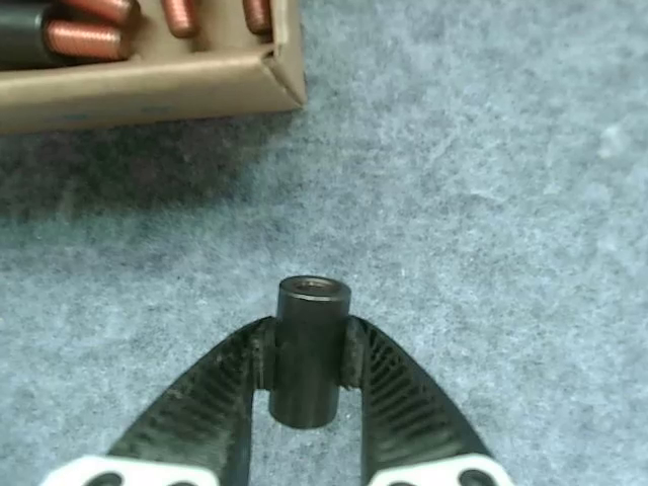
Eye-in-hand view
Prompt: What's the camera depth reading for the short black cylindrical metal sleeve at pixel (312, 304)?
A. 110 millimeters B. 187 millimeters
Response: A

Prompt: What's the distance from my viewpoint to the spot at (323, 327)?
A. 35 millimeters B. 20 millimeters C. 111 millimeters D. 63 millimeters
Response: C

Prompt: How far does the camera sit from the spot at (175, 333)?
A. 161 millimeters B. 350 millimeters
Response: A

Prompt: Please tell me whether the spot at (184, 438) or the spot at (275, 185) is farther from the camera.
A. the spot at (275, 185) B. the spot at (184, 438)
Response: A

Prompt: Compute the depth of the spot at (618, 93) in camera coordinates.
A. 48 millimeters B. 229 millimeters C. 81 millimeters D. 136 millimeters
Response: D

